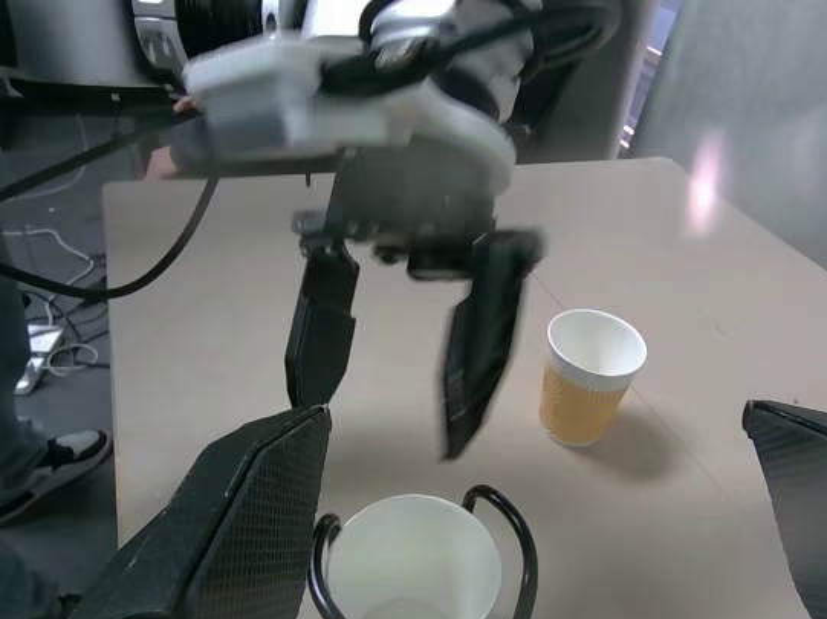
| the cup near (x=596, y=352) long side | 10.1 cm. |
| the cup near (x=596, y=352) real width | 6.1 cm. |
